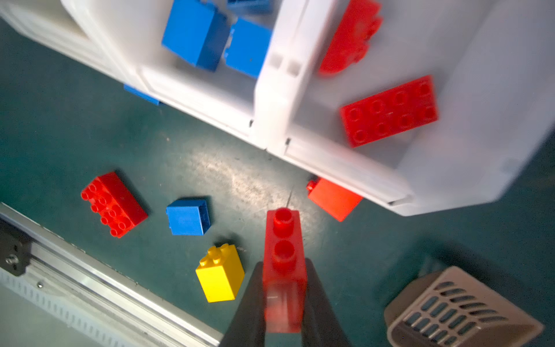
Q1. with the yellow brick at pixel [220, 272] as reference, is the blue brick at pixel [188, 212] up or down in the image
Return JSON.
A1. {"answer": "up"}

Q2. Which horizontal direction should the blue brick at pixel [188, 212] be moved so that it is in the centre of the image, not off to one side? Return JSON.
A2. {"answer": "right"}

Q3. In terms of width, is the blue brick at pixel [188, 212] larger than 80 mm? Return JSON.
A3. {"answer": false}

